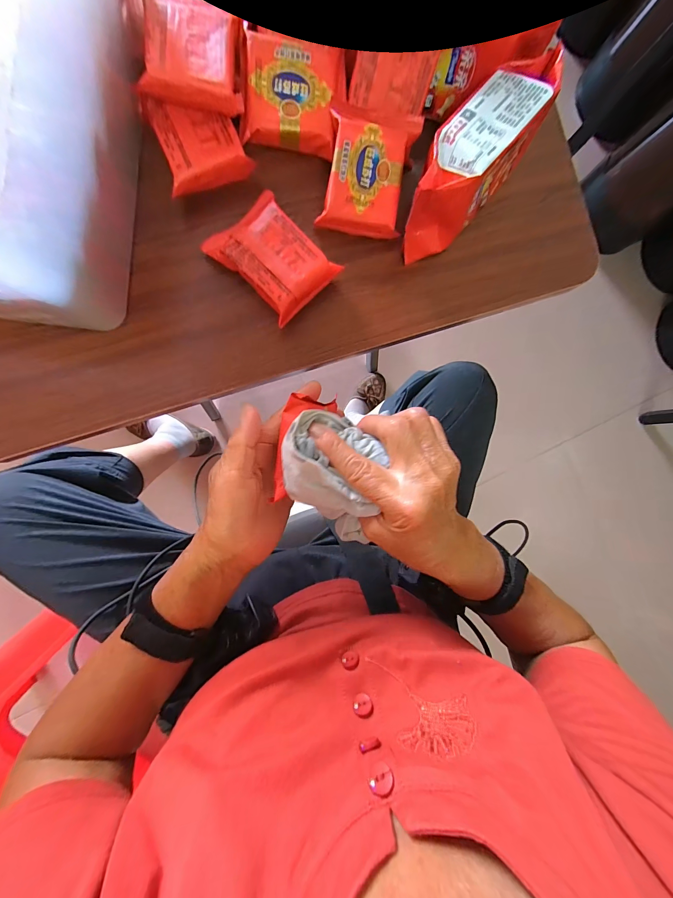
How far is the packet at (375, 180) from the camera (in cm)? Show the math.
Edges: (378, 113), (358, 236)
True size ≈ 10.0 cm
Size in pixels = √((378 − 358)² + (236 − 113)²) = 125 px
Focal length ≈ 320 px
Depth = focal length × true size / size in pixels = 320 × 10.0 / 125 = 25.6 cm
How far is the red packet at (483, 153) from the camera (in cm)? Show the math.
Edges: (561, 43), (403, 240)
True size ≈ 19.7 cm
Size in pixels = √((561 − 403)² + (240 − 43)²) = 253 px
Depth = focal length × true size / size in pixels = 320 × 19.7 / 253 = 24.9 cm
